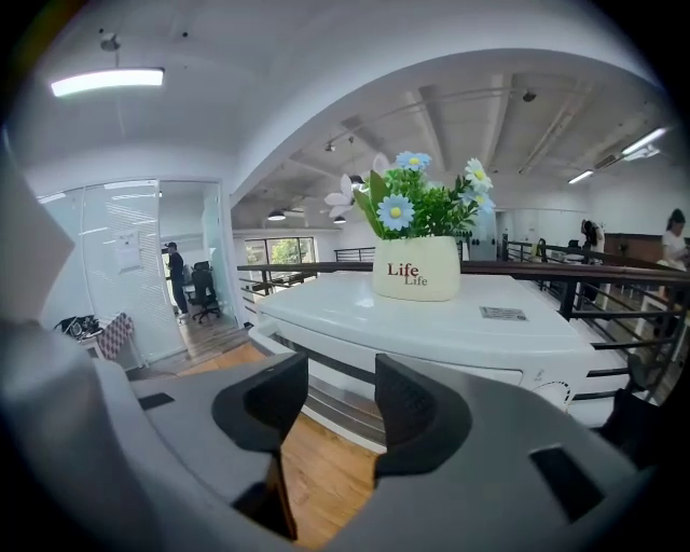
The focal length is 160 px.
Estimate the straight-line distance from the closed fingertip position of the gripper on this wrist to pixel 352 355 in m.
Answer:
0.062

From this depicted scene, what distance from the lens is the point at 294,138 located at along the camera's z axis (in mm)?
1240

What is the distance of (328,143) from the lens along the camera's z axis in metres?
2.831

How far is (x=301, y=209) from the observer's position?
5.438 meters

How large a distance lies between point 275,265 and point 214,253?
1834 mm

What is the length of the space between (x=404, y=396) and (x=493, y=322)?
0.118 meters

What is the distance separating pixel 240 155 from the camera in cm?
189.1

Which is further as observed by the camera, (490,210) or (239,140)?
(239,140)

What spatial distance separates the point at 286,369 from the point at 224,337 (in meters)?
2.920

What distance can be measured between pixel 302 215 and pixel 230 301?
4.100 meters

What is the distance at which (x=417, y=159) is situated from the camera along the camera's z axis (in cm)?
13.8

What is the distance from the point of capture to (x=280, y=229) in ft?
17.113

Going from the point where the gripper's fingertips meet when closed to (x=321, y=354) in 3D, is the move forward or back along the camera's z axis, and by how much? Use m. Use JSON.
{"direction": "forward", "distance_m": 0.080}

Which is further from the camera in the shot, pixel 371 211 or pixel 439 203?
pixel 371 211

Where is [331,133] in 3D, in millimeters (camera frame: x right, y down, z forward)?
(-265, -2735, 2601)

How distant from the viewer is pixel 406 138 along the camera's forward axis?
116.84 inches

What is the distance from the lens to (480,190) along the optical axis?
131 millimetres

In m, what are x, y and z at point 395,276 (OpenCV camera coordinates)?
(0.063, 0.005, 0.197)

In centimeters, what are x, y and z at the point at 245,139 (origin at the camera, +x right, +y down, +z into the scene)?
(-149.7, -199.5, 179.4)

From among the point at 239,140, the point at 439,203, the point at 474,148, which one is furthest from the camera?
the point at 474,148

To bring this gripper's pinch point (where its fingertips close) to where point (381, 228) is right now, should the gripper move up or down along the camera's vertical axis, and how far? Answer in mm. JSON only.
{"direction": "up", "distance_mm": 112}

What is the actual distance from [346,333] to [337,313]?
3.2 cm

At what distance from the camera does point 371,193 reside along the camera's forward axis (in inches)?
7.58

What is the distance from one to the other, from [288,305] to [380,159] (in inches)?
9.36

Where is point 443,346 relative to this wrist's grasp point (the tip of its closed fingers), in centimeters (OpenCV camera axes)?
(8.4, 0.5, 0.2)

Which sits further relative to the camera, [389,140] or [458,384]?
[389,140]

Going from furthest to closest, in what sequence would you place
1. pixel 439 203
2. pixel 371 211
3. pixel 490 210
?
pixel 371 211 → pixel 439 203 → pixel 490 210
